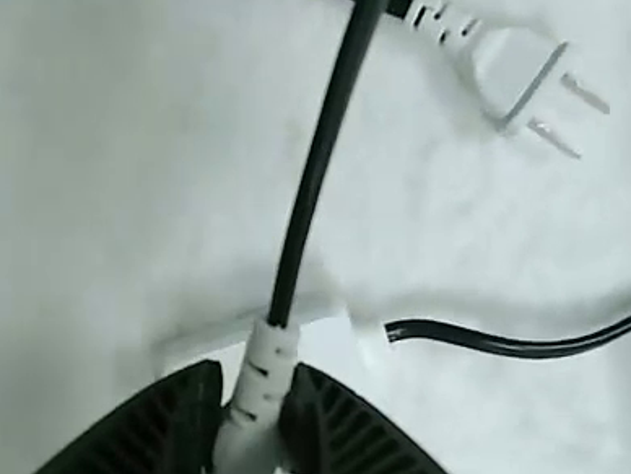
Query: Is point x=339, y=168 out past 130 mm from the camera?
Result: Yep.
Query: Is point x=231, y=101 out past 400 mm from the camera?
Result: Nope.
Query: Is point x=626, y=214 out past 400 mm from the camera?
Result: Nope.
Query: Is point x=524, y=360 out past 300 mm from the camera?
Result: Nope.
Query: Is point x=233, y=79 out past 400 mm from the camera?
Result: Nope.
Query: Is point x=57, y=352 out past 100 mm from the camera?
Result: Yep.
